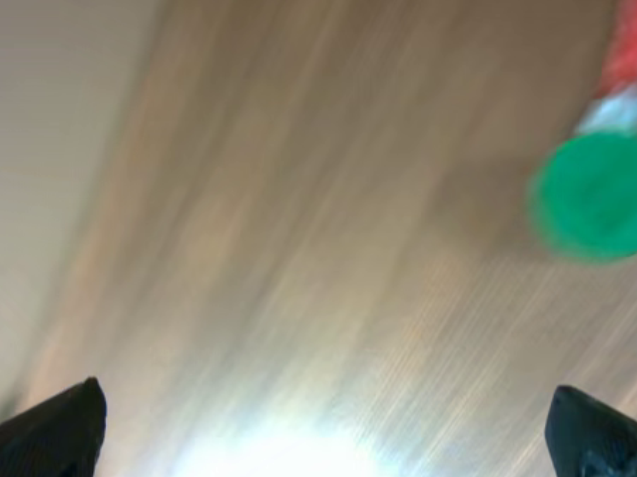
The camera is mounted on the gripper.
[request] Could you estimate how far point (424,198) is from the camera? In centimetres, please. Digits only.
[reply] 33.8
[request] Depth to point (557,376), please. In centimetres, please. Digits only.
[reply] 29.6
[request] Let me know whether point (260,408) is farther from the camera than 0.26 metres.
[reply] yes
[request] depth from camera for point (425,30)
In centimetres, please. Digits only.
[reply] 34.5
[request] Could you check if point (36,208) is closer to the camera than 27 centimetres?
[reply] no
